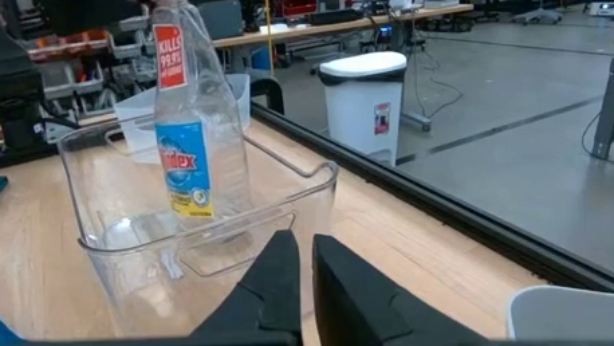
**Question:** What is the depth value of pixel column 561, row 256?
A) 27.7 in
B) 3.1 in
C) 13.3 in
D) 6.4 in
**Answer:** C) 13.3 in

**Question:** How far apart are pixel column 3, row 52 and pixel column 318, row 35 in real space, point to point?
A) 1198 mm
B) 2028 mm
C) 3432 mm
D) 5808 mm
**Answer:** B) 2028 mm

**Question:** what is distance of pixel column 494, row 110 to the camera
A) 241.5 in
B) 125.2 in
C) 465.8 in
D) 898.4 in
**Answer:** B) 125.2 in

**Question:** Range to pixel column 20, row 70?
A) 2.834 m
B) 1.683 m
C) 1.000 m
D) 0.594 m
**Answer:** D) 0.594 m

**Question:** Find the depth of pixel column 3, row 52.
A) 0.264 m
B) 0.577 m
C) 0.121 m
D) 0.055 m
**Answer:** B) 0.577 m

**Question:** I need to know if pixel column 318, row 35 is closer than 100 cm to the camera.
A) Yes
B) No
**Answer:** B) No

